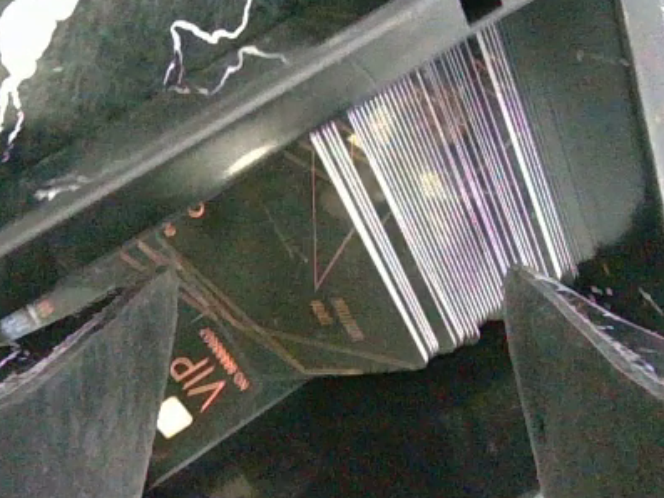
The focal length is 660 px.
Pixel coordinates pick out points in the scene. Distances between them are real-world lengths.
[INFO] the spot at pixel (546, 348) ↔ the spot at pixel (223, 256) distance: 86 mm
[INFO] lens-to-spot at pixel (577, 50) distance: 124 mm
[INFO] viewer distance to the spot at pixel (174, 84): 161 mm
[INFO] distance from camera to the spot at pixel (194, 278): 178 mm
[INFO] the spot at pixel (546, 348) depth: 118 mm
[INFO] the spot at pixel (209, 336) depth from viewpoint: 188 mm
